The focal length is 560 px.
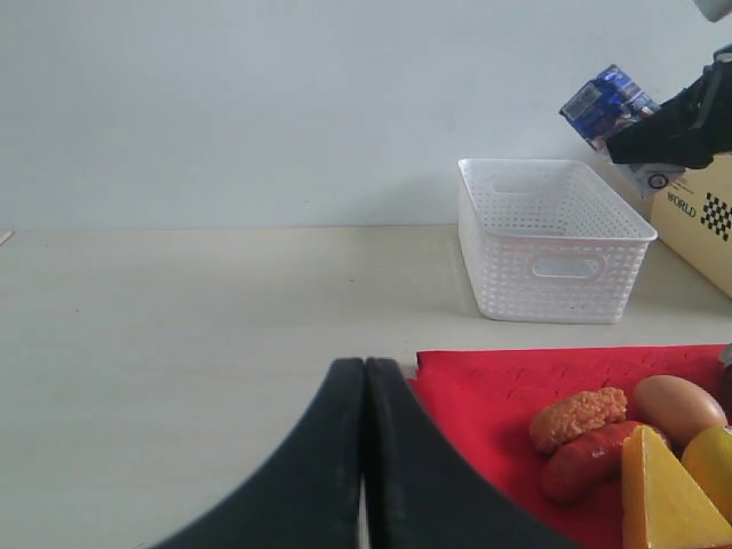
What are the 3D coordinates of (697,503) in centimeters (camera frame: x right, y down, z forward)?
(17.2, 13.2, 29.3)

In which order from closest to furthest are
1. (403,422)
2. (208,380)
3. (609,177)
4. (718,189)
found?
(403,422), (208,380), (718,189), (609,177)

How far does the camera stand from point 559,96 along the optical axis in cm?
65.9

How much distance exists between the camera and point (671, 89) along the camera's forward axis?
66.7 centimetres

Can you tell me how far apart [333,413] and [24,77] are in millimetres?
661

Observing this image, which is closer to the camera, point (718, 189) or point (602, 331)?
point (602, 331)

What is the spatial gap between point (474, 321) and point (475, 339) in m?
0.027

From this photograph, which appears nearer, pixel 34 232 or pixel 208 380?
pixel 208 380

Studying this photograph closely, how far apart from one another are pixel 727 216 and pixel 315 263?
1.377ft

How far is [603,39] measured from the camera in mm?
635

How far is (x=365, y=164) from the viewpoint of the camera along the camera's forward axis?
67.7cm

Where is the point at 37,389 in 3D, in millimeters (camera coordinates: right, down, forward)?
(-247, 106, 431)

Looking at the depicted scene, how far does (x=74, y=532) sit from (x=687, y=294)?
22.46 inches

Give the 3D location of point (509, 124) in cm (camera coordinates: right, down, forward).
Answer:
(17.3, -14.9, 67.1)

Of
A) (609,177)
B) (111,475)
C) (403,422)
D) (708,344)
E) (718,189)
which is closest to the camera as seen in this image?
(403,422)

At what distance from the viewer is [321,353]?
0.477 metres

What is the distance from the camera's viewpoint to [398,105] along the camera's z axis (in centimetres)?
64.8

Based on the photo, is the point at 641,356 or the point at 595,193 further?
the point at 595,193

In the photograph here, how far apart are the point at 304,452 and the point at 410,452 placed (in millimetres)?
15

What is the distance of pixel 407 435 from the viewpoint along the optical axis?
8.5 centimetres

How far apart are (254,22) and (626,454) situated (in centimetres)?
52.3

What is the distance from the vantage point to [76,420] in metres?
0.404

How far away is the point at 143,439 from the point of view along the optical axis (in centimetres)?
39.0
